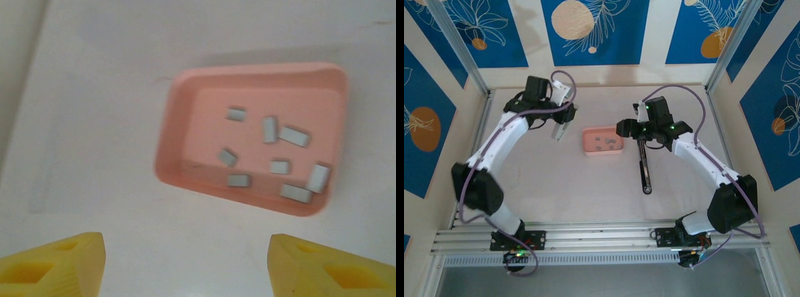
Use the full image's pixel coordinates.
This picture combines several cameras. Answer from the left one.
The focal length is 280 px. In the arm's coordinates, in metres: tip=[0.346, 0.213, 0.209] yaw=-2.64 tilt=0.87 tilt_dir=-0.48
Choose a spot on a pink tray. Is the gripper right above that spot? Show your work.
Pink tray: at (254, 72)
Going straight down, the gripper lands at: (301, 223)
Offset right in the image: about -0.027 m
Offset up in the image: about 0.147 m
Image right, in the arm's axes = (cos(yaw), sin(yaw)) = (cos(-2.64), sin(-2.64)) = (-0.877, -0.481)
Image up, in the arm's axes = (-sin(yaw), cos(yaw)) = (0.481, -0.877)
Move = offset right * image right + offset up * image up = -0.027 * (-0.877, -0.481) + 0.147 * (0.481, -0.877) = (0.094, -0.116) m
New position = tip + move = (0.346, 0.213) + (0.094, -0.116) = (0.440, 0.097) m
Length of the move = sqrt(0.094^2 + (-0.116)^2) = 0.149 m
Lined up (within 0.02 m)? 0.149 >= 0.02, so no
